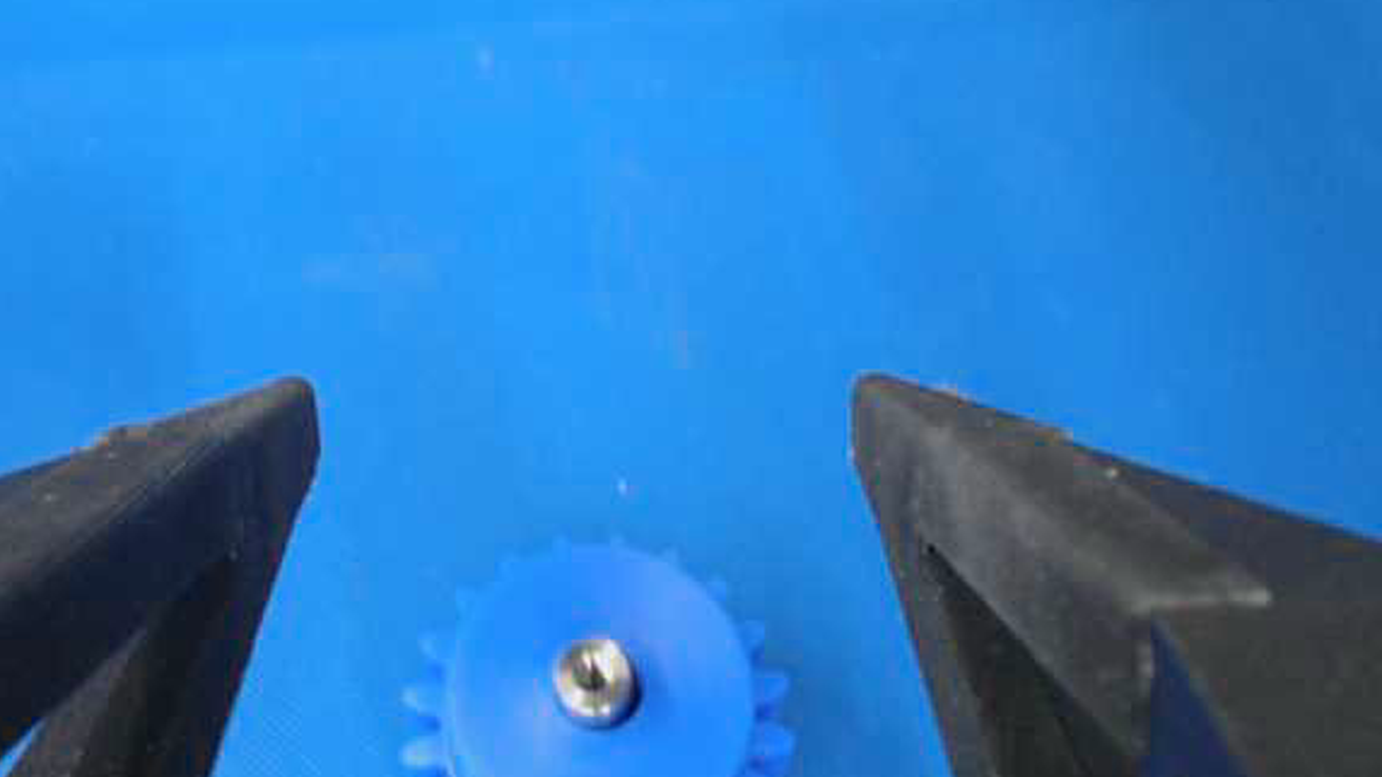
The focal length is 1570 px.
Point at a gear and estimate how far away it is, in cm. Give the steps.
Position in the image: (541, 742)
Opposite edges: (405, 703), (784, 699)
Span in pixels = √((784 − 405)² + (703 − 699)²) = 379 px
Real span ≈ 6.2 cm
Distance = focal length × real span ÷ span in pixels = 1570 × 6.2 ÷ 379 = 25.7 cm
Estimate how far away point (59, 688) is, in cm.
10.4
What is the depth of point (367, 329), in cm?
32.8
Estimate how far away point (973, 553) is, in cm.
13.1
